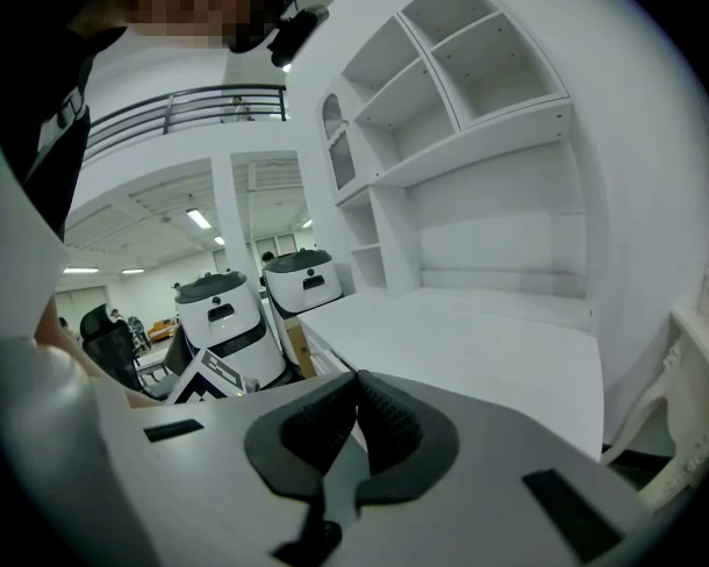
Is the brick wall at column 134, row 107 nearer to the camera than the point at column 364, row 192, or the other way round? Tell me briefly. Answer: I don't see a brick wall.
Find the bare desktop and give the pixel. Answer: column 481, row 345
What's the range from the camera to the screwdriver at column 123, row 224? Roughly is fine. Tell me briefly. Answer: I can't find the screwdriver in this picture.
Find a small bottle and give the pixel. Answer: I can't see the small bottle here.
